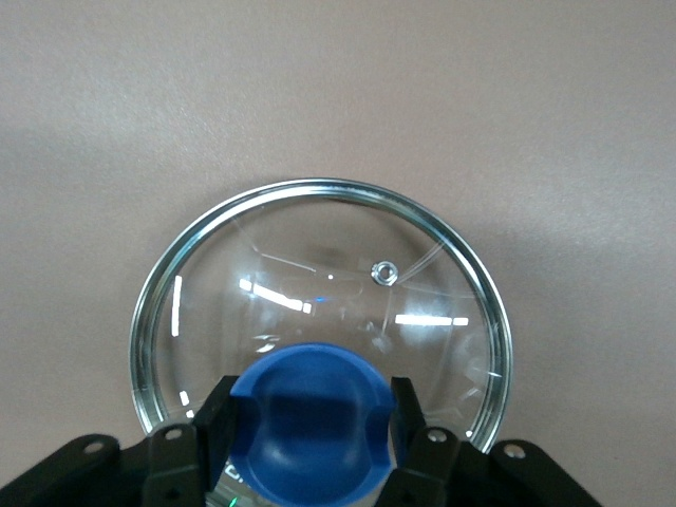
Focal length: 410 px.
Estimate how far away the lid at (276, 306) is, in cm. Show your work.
Actual span ≈ 16.5 cm
Edge pixels: (138, 299), (506, 320)
Apparent span = √((506 − 138)² + (320 − 299)²) = 369 px
Distance from the camera = focal length × actual span / apparent span = 410 × 16.5 / 369 = 18.3 cm
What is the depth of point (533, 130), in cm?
19.8
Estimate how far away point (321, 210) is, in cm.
18.8
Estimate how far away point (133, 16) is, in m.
0.180
